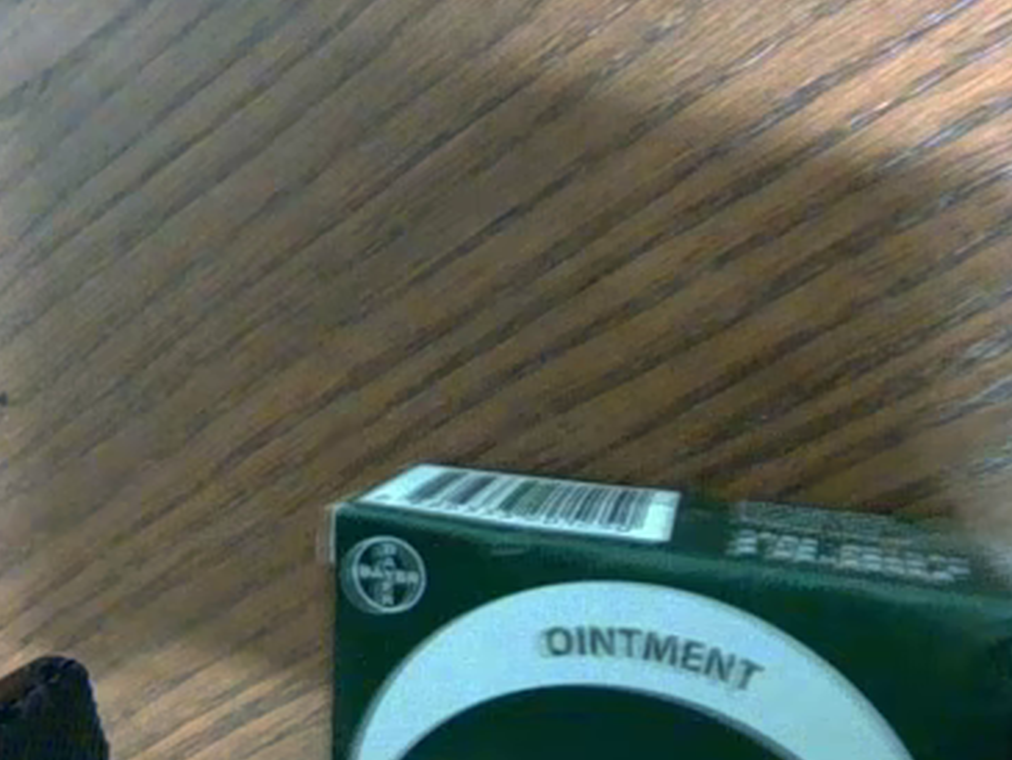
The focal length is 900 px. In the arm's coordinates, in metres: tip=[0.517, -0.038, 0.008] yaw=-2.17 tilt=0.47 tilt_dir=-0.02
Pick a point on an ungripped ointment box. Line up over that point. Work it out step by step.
Ungripped ointment box: at (677, 672)
Spot straight below the gripper: (494, 700)
Offset right in the image ≈ 0.020 m
Offset up in the image ≈ 0.010 m
Image right, in the arm's axes = (cos(yaw), sin(yaw)) = (cos(-2.17), sin(-2.17)) = (-0.564, -0.826)
Image up, in the arm's axes = (-sin(yaw), cos(yaw)) = (0.826, -0.564)
Move = offset right × image right + offset up × image up = 0.020 × (-0.564, -0.826) + 0.010 × (0.826, -0.564) = (-0.003, -0.022) m
Target = tip + move = (0.517, -0.038) + (-0.003, -0.022) = (0.514, -0.060) m
Length of the move = √((-0.003)² + (-0.022)²) = 0.022 m
Lined up already (within 0.02 m)? 0.022 ≥ 0.02, so no
